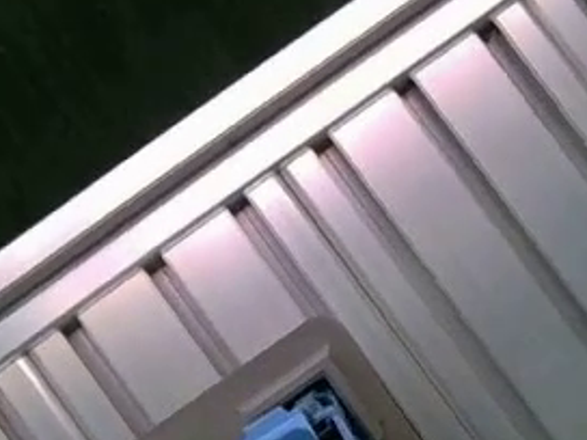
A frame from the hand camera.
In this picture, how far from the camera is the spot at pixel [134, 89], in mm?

1187 mm

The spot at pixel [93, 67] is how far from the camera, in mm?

1197 mm

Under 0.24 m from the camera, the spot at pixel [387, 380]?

No

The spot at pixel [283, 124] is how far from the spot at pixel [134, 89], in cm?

88.7 cm

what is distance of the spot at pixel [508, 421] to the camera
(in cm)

31.7 cm

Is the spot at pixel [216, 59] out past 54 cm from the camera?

Yes

